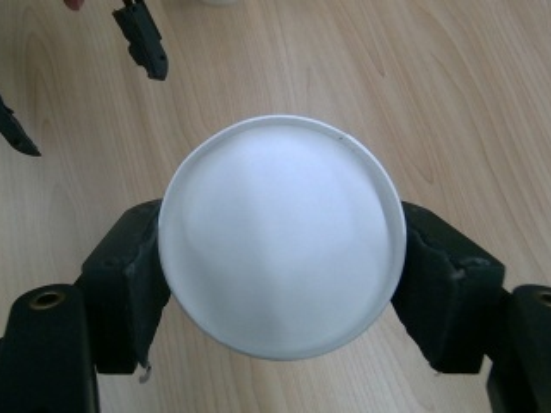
Q: How far from the camera would you say the top cup at x=284, y=234 is, in cm?
A: 8.4 cm
Q: How far from the camera would you say point x=534, y=45 is, in cm?
A: 33.6 cm
Q: How far from the camera would you say point x=524, y=171 is, in cm?
A: 30.8 cm
